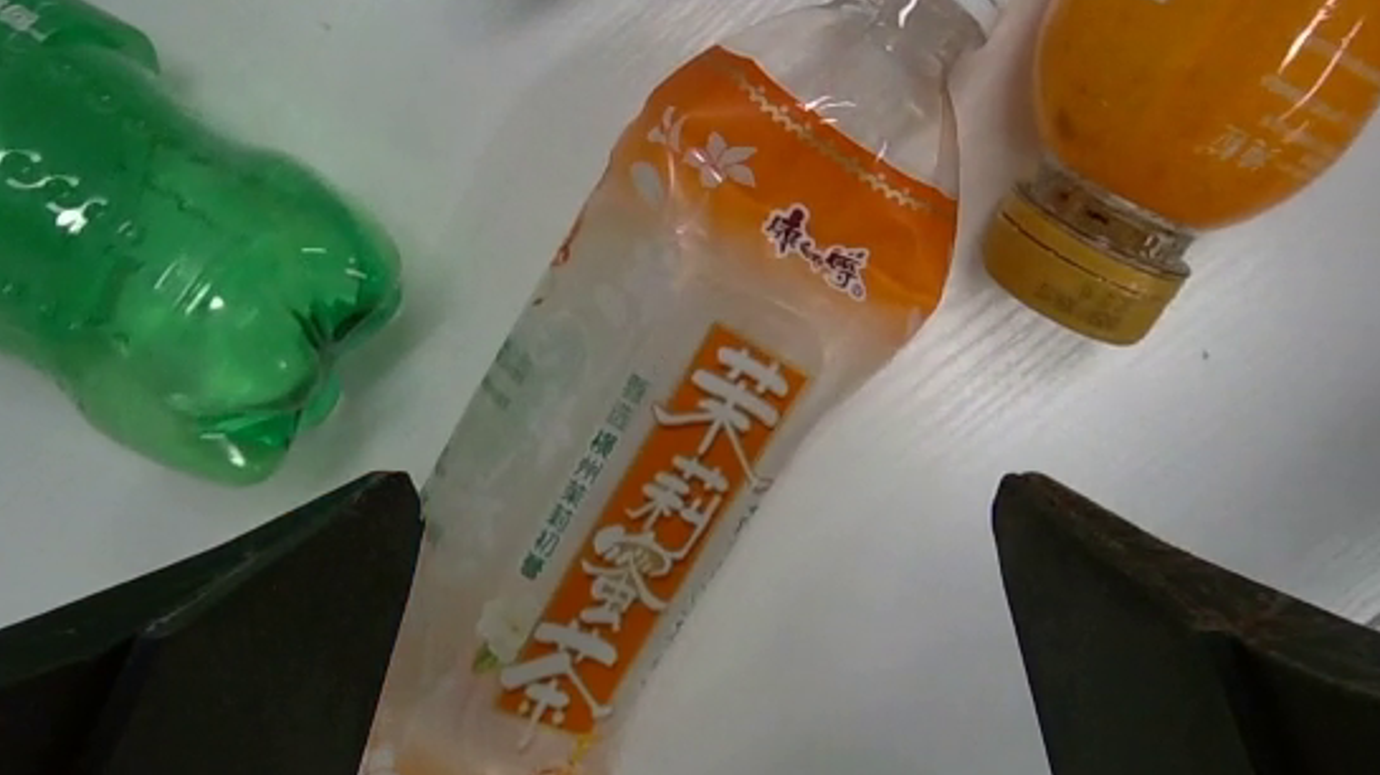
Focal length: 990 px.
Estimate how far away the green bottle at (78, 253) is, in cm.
17.3
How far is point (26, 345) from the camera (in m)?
0.17
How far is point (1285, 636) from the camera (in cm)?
8.3
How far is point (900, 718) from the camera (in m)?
0.26
